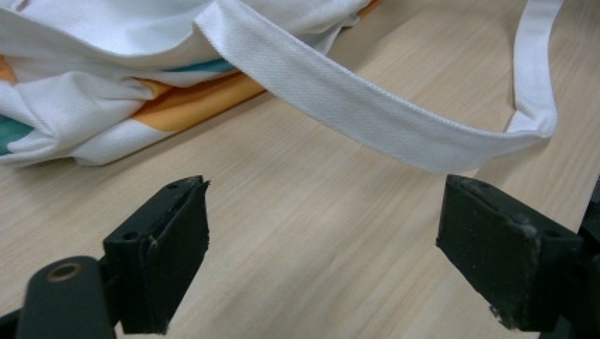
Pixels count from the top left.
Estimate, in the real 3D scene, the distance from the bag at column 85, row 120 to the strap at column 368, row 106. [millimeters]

127 millimeters.

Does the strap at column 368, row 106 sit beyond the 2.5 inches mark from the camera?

Yes.

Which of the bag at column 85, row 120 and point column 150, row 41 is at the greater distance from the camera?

Point column 150, row 41.

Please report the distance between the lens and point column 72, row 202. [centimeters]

14.4 centimeters.

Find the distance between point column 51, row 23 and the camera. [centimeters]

17.2 centimeters.

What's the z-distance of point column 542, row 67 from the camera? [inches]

9.1 inches.

